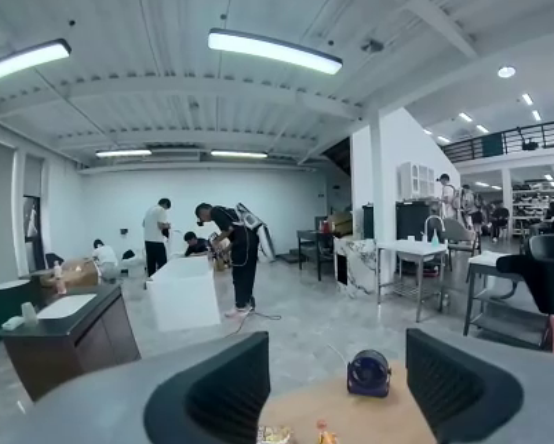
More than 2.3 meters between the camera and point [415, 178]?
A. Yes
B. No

A. Yes

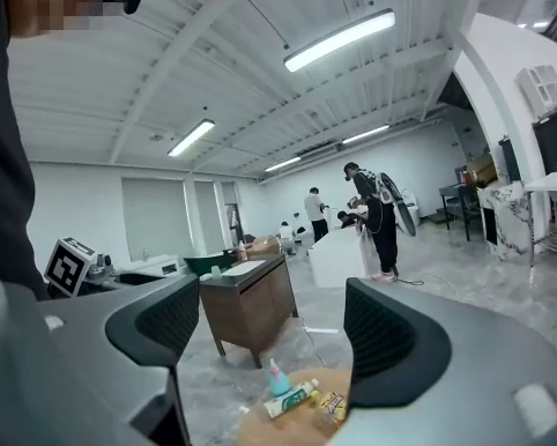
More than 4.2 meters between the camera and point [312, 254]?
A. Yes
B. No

B. No

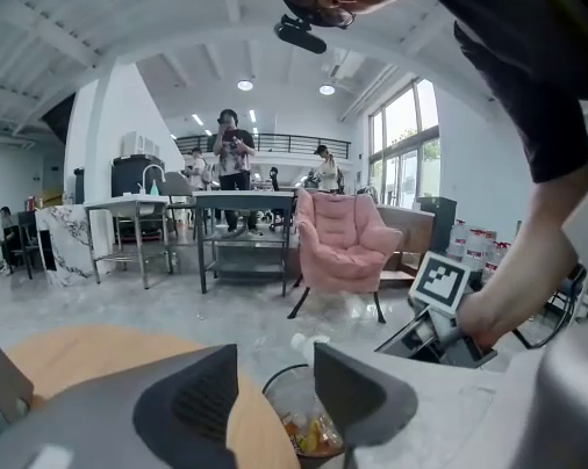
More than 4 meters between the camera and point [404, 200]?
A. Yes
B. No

A. Yes

